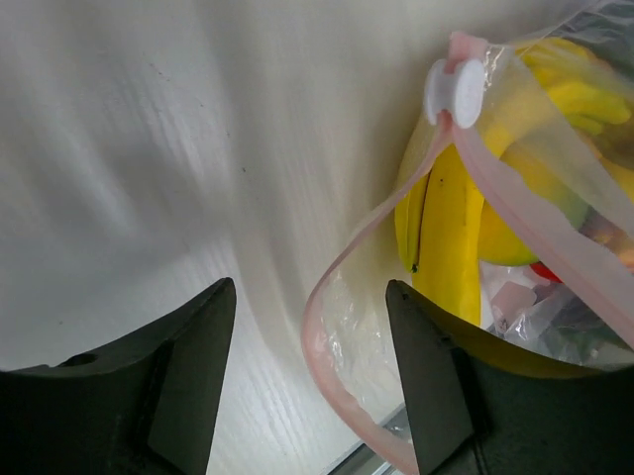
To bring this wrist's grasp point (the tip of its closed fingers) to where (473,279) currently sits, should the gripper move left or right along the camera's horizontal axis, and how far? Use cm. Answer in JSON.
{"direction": "right", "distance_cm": 7.7}

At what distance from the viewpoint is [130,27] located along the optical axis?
0.131 m

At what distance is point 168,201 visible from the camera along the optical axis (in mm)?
154

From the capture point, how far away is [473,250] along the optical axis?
7.24 inches

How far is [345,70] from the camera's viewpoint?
183 millimetres

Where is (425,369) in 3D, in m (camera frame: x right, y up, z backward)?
(0.028, -0.034, -0.102)

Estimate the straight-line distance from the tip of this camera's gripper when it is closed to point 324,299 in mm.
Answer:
71

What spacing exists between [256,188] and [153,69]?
0.061 meters

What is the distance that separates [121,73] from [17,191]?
0.052 m

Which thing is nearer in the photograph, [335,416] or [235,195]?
[235,195]

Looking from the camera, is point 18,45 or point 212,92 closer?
point 18,45

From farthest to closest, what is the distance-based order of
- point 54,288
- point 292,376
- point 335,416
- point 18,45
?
point 335,416 → point 292,376 → point 54,288 → point 18,45

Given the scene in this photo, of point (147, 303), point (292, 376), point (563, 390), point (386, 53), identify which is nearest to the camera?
point (563, 390)

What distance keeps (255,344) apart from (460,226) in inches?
4.63

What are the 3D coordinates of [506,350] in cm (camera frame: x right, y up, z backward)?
(4.0, -2.3, -8.2)

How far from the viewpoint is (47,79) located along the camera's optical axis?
4.81 inches

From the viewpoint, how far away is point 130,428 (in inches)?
2.56

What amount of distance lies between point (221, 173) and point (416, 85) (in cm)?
12.0

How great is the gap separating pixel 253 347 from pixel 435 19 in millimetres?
200

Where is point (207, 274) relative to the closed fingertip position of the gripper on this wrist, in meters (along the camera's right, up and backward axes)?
(-0.048, 0.004, -0.024)

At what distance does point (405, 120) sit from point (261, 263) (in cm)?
11.2

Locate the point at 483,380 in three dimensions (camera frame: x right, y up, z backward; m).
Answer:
(0.029, -0.024, -0.067)

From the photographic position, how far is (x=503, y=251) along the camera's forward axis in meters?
0.210

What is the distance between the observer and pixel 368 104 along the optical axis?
0.644 ft

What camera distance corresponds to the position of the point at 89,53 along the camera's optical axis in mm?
126

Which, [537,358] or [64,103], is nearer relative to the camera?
[537,358]

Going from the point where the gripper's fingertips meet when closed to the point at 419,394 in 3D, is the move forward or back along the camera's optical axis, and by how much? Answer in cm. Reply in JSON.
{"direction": "back", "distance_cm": 4.2}
